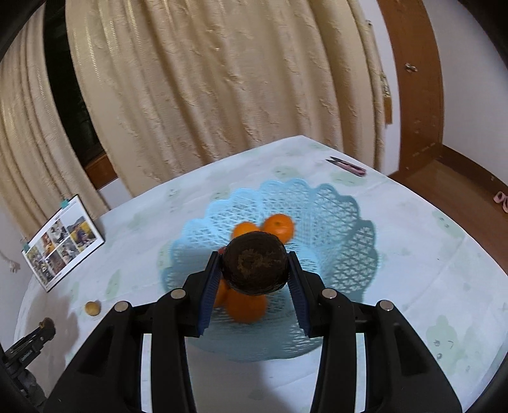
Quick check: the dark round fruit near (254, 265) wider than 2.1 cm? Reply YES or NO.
YES
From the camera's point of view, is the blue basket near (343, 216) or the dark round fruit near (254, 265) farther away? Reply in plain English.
Looks like the blue basket.
